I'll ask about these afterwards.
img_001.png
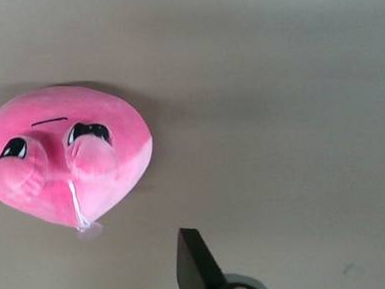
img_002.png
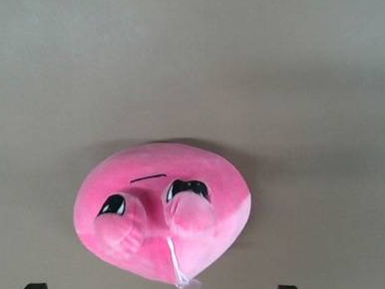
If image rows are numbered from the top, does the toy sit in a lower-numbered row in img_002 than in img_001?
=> no
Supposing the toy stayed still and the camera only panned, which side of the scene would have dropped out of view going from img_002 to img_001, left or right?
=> left
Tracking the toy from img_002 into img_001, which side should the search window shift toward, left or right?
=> left
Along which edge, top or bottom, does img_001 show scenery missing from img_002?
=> bottom
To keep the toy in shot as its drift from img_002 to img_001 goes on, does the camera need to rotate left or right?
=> left
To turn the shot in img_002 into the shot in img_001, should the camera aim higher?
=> no
